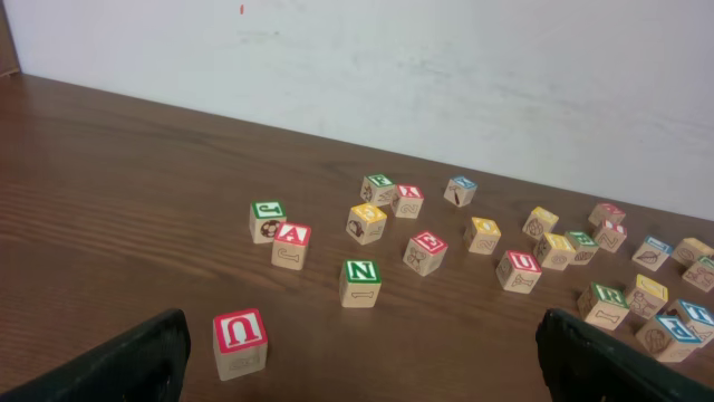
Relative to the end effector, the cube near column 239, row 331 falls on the left.
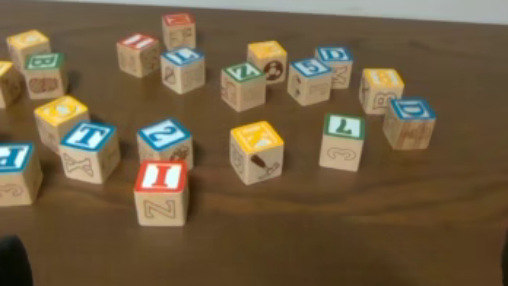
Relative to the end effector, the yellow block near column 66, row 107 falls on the left.
